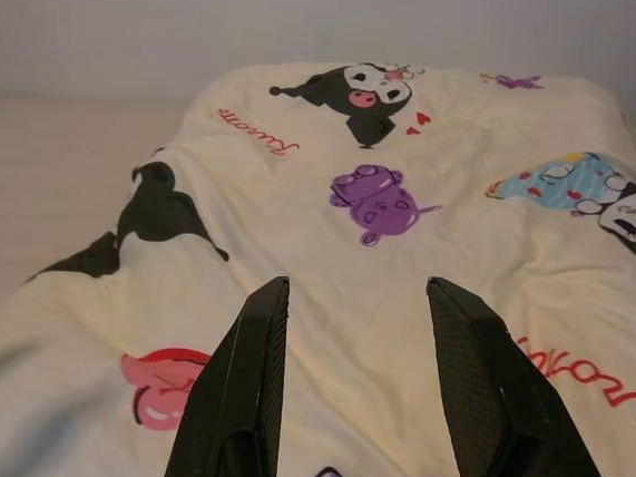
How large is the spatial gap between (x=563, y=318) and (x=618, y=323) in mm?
38

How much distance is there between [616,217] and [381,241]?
21.0 centimetres

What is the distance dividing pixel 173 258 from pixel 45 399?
14.6cm

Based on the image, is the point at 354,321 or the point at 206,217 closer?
the point at 354,321

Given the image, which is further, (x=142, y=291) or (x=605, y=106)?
(x=605, y=106)

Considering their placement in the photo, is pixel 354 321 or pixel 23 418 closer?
pixel 23 418

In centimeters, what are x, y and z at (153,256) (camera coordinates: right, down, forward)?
(-14.0, 1.6, 38.5)

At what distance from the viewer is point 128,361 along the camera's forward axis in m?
0.29

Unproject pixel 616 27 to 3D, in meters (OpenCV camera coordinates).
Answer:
(0.507, -0.359, 0.768)

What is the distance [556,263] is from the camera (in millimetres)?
369

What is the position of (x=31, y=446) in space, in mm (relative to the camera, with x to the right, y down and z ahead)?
(-153, 111, 241)

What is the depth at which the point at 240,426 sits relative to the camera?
6.7 cm

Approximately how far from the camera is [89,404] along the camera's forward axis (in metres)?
0.26

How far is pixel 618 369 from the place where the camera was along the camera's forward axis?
290 mm

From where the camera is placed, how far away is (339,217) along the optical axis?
0.45 m

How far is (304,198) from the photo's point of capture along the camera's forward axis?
0.47 meters

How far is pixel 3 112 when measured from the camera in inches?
33.42

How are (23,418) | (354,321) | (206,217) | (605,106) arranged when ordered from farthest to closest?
(605,106), (206,217), (354,321), (23,418)

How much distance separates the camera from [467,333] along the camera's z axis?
87 millimetres

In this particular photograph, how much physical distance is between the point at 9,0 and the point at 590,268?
1005 millimetres

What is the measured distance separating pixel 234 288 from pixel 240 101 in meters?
0.41

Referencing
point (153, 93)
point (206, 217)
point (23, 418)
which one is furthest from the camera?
point (153, 93)

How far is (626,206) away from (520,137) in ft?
0.59
